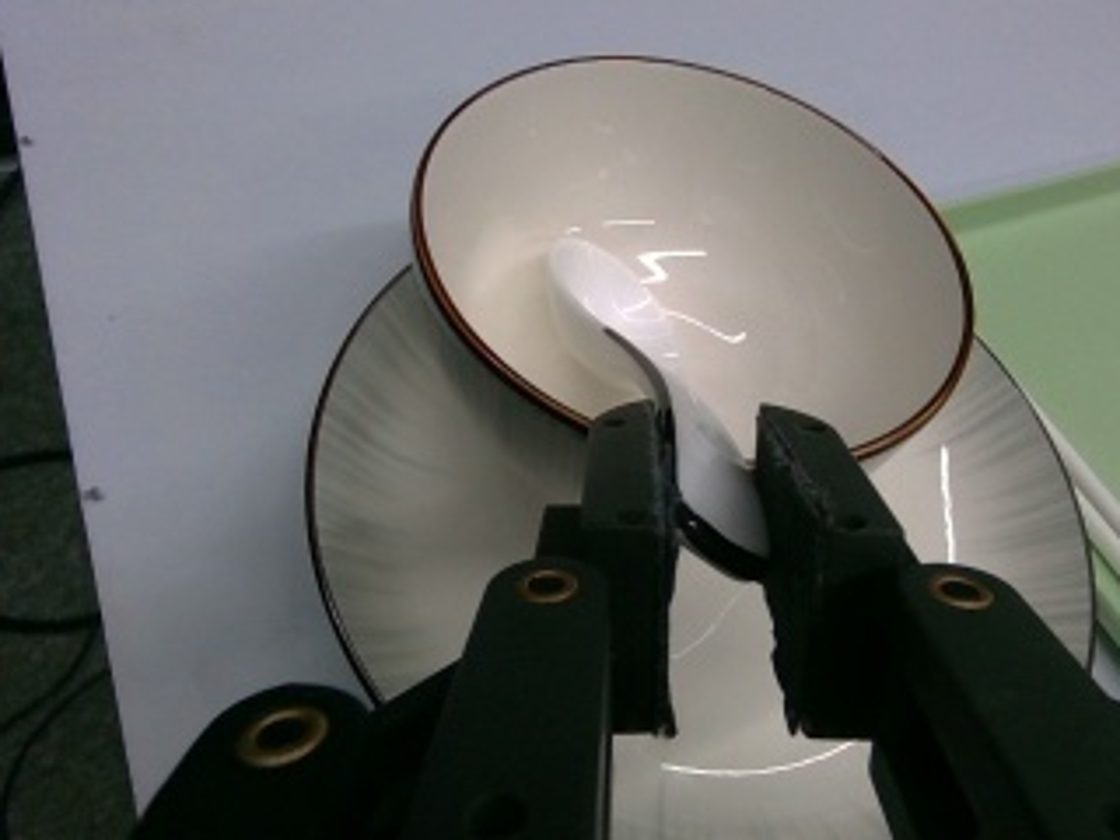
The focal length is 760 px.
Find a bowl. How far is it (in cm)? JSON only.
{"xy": [649, 155], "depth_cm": 19.0}
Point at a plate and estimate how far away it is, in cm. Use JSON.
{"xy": [442, 467], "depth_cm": 18.1}
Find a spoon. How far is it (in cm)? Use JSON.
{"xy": [607, 306], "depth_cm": 18.1}
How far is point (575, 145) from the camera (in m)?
0.181
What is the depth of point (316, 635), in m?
0.165
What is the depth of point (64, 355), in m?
0.189
